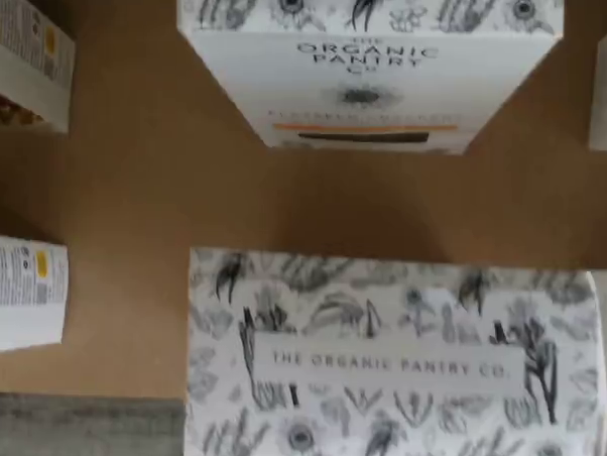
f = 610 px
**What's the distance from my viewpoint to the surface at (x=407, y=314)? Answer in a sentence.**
The surface at (x=407, y=314) sits about 0.172 m away.

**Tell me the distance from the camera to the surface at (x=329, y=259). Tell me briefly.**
Looks like 0.182 m.

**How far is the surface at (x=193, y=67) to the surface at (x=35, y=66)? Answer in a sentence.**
I get 0.089 m.

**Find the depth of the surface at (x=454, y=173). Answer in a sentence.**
I'd say 0.364 m.

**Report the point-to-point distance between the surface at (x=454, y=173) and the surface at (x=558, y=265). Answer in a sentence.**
It's about 0.081 m.

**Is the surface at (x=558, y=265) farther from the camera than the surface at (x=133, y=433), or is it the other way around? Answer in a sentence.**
It's the surface at (x=133, y=433).

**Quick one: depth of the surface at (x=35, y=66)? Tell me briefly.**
Roughly 0.338 m from the viewpoint.

